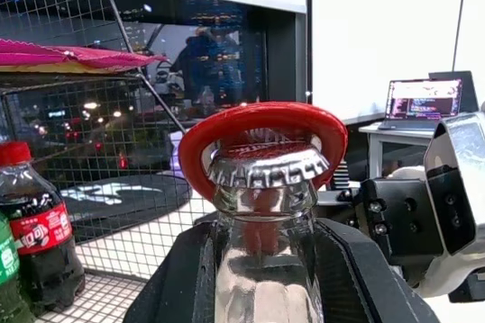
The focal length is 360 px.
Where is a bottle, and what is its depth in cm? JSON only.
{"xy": [32, 206], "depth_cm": 30.6}
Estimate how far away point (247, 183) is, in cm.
7.8
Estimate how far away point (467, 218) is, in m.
0.12
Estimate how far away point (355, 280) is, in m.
0.07
